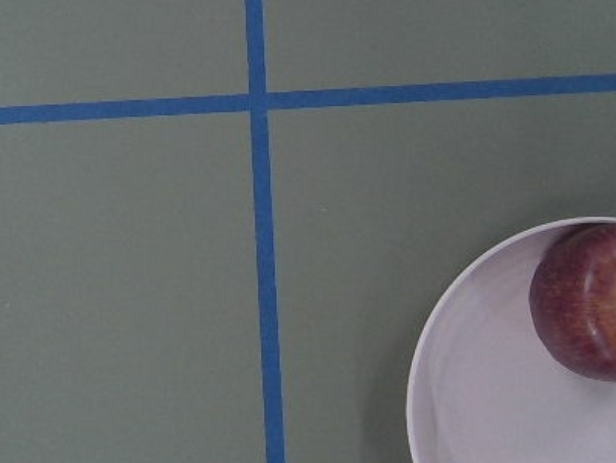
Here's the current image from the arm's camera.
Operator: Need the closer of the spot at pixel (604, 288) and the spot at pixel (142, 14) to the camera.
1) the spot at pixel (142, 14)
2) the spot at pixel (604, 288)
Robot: 2
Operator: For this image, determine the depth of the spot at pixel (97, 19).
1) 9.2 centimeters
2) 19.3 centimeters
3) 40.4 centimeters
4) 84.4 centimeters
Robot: 3
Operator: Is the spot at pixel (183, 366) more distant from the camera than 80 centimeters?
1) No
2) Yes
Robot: 1
